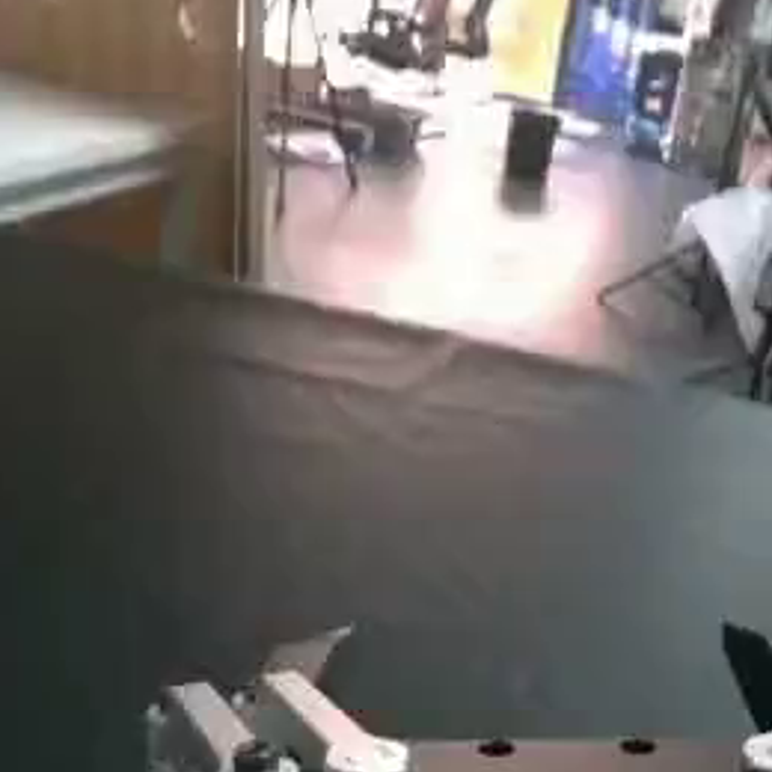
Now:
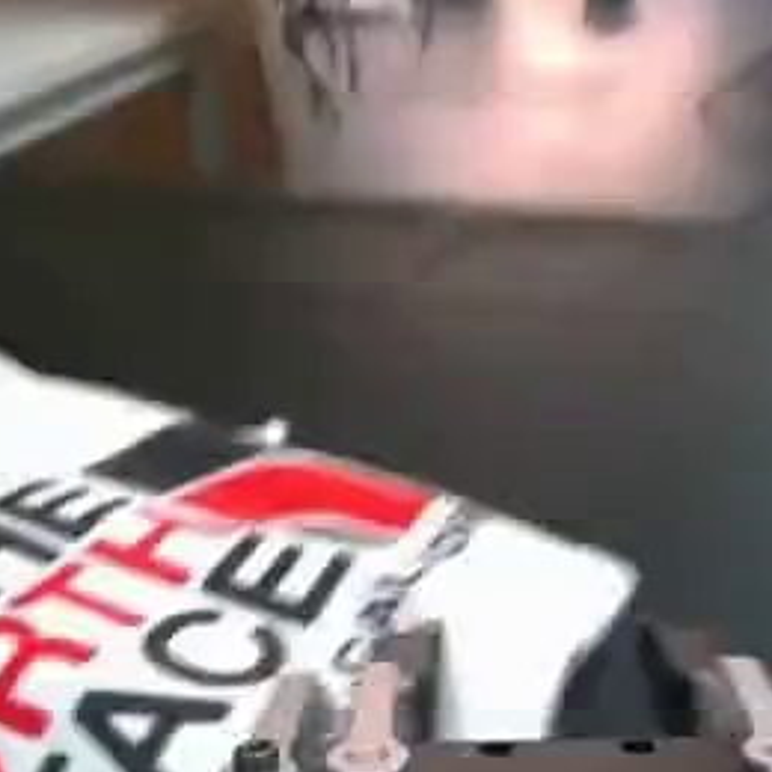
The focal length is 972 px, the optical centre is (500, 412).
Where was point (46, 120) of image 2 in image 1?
[42, 201]
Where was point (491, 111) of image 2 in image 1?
[412, 265]
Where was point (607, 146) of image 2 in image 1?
[511, 316]
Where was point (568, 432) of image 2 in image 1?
[553, 519]
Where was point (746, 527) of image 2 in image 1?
[693, 602]
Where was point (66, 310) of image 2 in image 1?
[116, 365]
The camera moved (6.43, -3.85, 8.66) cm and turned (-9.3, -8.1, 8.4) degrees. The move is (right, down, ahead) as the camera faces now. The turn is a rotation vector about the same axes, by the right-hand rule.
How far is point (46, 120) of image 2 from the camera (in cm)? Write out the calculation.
Match in image 1: (42, 201)
Lens distortion: small
With the camera's turn undone = (42, 201) rotated by (9.3, 8.1, -8.4) degrees = (148, 106)
Parallax in x = 148 − 46 = 102 px
Pixels from centre = 148 − 500 = -352 px
Depth = (focal length × move right − pixels from centre × move ahead) / parallax = (972 × 6.43 − (-352) × 8.66) / 102 = (6249.96 − (-3048.32)) / 102 = 9298.28 / 102 = 91.2 cm
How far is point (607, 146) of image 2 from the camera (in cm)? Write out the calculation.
Match in image 1: (511, 316)
Lens distortion: small
With the camera's turn undone = (511, 316) rotated by (9.3, 8.1, -8.4) degrees = (625, 140)
Parallax in x = 625 − 607 = 18 px
Pixels from centre = 625 − 500 = 125 px
Depth = (focal length × move right − pixels from centre × move ahead) / parallax = (972 × 6.43 − 125 × 8.66) / 18 = (6249.96 − 1082.5) / 18 = 5167.46 / 18 = 287.1 cm
